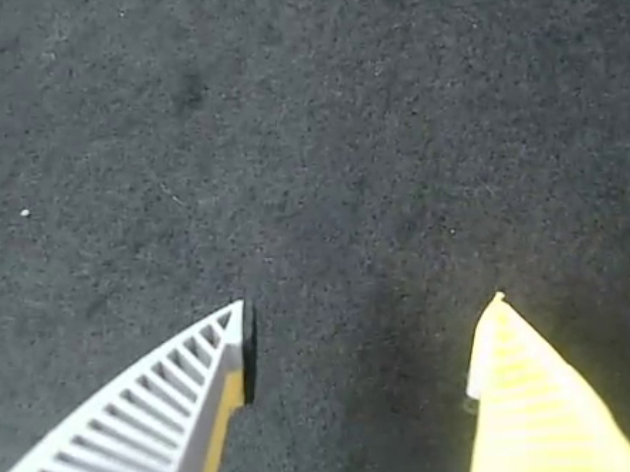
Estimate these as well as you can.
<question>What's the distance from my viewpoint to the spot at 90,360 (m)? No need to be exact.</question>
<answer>0.16m.</answer>
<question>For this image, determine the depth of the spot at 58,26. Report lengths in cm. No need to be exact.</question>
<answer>18cm.</answer>
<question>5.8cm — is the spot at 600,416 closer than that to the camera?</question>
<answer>No.</answer>
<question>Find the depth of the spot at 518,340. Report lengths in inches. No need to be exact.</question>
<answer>4in.</answer>
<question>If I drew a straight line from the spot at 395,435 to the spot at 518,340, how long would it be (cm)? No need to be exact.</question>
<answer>5cm.</answer>
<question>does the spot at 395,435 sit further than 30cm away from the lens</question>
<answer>No.</answer>
